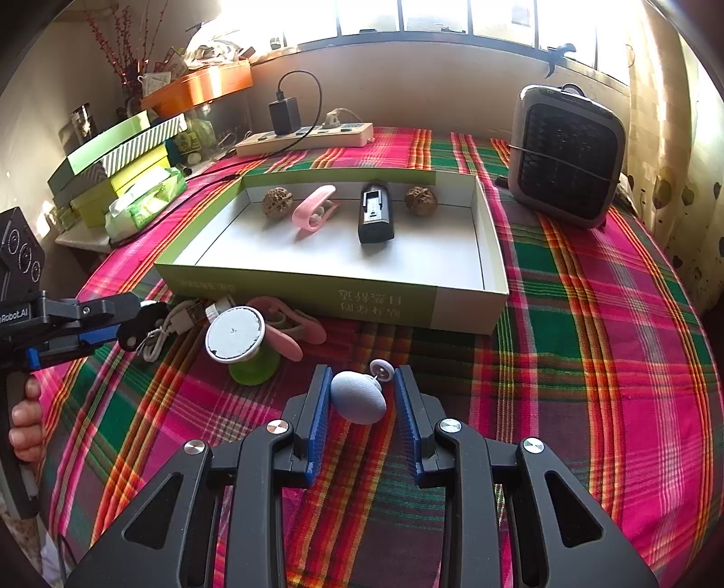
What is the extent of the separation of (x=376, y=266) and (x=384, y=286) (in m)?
0.061

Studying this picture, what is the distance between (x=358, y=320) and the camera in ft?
0.532

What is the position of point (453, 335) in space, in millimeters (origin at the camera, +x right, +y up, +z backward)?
(54, -18, -153)

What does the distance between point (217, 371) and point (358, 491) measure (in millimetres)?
107

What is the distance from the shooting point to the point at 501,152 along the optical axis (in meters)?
0.365

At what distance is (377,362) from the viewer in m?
0.114

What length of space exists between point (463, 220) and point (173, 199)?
0.407 metres

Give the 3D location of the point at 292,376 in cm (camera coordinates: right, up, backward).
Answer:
(-3.7, -4.0, -14.6)

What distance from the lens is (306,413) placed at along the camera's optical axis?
0.086 metres

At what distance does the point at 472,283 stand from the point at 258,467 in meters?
0.165

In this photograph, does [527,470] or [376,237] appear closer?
[527,470]

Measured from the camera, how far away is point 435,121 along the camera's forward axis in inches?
18.90

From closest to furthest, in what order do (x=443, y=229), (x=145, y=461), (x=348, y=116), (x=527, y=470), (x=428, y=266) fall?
(x=527, y=470), (x=145, y=461), (x=428, y=266), (x=443, y=229), (x=348, y=116)

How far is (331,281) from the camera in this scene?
0.142 m

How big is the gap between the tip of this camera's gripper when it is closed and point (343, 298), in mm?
46

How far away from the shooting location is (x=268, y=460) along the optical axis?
0.063 metres

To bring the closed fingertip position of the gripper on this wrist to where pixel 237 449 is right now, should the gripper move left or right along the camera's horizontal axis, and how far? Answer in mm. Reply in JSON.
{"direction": "left", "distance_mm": 39}

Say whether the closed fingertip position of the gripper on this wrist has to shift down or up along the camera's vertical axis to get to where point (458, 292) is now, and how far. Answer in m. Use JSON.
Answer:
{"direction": "up", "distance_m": 0.042}

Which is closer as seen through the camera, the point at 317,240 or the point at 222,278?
the point at 222,278

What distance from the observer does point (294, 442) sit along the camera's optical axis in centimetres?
7.4

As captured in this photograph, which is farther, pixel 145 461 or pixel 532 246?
pixel 532 246

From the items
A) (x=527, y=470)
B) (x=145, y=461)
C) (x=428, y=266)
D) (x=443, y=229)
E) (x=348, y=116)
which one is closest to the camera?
(x=527, y=470)

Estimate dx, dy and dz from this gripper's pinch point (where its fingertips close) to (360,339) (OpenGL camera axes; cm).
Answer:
(-0.1, 1.6, -2.9)

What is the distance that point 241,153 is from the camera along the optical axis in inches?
17.45

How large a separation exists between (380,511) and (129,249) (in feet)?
1.320

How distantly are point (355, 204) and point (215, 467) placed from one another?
24.1cm

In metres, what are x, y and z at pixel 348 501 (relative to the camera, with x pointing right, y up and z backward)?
(-0.005, -0.088, -0.101)
